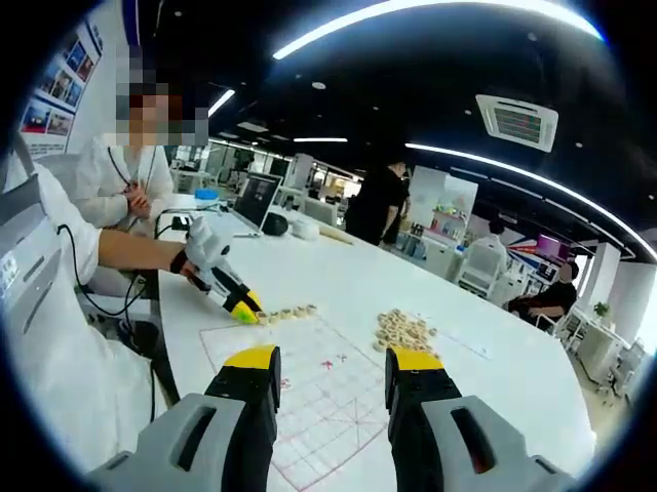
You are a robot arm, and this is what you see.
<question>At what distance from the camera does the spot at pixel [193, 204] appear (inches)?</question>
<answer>43.8 inches.</answer>
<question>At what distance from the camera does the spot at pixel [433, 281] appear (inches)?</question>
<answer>37.6 inches.</answer>
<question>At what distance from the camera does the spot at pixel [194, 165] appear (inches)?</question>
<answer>172.8 inches.</answer>
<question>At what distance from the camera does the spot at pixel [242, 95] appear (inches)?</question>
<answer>126.3 inches.</answer>
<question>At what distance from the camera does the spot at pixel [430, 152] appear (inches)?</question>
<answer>161.1 inches.</answer>
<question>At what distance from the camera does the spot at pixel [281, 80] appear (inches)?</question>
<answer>101.6 inches.</answer>
